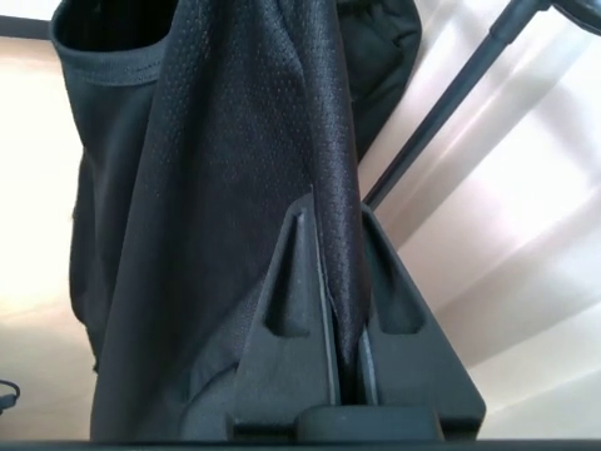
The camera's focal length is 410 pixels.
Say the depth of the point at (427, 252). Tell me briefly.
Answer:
Around 72.8 cm.
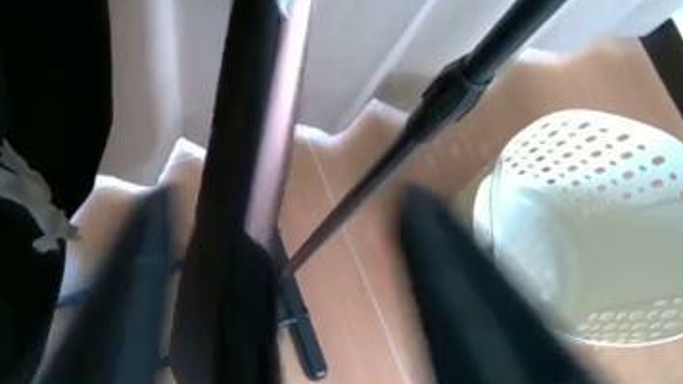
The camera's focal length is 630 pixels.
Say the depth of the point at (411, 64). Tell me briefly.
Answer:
Around 102.7 cm.
